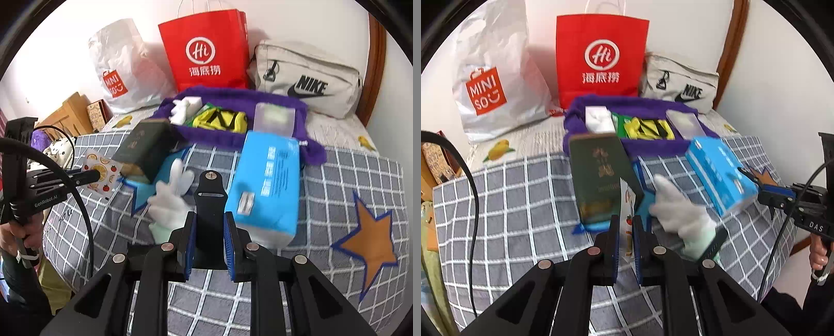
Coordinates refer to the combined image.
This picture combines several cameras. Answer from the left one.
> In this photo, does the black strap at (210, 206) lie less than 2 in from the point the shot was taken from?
No
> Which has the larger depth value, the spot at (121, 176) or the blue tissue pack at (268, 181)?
The spot at (121, 176)
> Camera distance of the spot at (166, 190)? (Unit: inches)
8.5 in
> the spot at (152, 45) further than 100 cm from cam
No
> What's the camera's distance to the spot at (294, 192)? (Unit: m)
0.168 m
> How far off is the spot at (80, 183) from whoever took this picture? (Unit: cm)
16.2 cm
